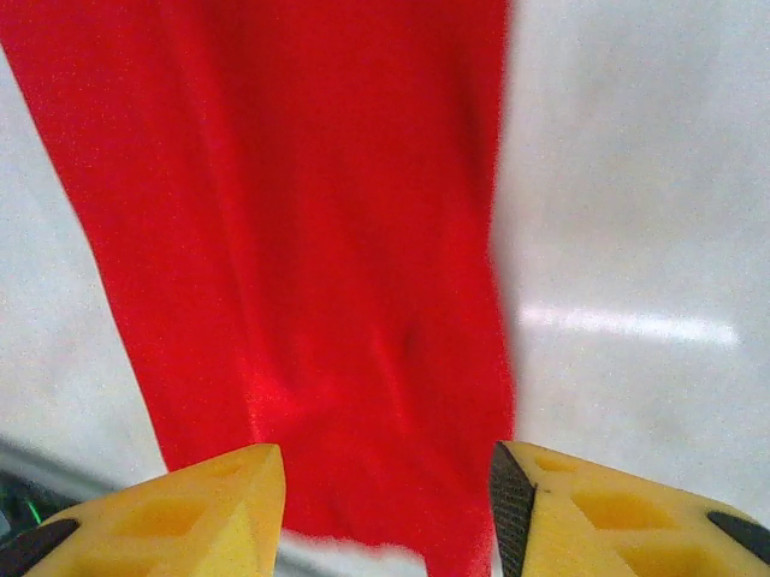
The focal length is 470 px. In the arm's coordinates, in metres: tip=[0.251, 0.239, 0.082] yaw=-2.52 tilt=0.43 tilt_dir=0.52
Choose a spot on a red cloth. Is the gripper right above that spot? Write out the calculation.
Red cloth: at (273, 165)
Where the gripper would land: (474, 321)
Error right in the image ≈ -0.068 m
Error up in the image ≈ 0.045 m
Image right, in the arm's axes = (cos(yaw), sin(yaw)) = (cos(-2.52), sin(-2.52)) = (-0.813, -0.582)
Image up, in the arm's axes = (-sin(yaw), cos(yaw)) = (0.582, -0.813)
Move = error right × image right + error up × image up = -0.068 × (-0.813, -0.582) + 0.045 × (0.582, -0.813) = (0.081, 0.003) m
Target = tip + move = (0.251, 0.239) + (0.081, 0.003) = (0.332, 0.242) m
Length of the move = √(0.081² + 0.003²) = 0.081 m
Lined up (within 0.02 m)? 0.081 ≥ 0.02, so no
